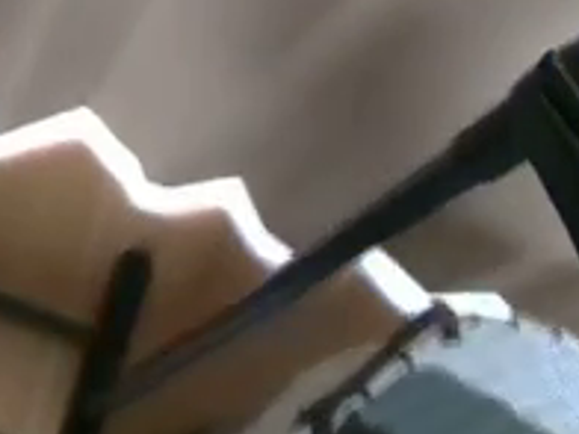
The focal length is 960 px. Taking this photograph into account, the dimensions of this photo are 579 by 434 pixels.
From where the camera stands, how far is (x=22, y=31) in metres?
0.922

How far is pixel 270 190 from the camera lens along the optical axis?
1.138m

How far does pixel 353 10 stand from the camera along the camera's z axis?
0.808m

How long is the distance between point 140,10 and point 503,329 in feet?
1.346

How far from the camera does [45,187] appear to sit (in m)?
1.089

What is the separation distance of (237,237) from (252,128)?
7.87 inches

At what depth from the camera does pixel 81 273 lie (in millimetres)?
1086

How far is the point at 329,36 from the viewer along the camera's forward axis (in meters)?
0.850

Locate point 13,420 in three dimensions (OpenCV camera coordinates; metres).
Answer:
(-0.293, 0.217, 1.010)

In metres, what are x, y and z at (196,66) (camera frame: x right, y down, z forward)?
(-0.091, -0.144, 0.924)

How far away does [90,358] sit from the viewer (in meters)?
1.050

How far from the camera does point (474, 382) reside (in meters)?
0.925

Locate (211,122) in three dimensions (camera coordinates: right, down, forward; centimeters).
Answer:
(-8.5, -9.9, 102.3)

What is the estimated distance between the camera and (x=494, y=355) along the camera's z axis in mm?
889
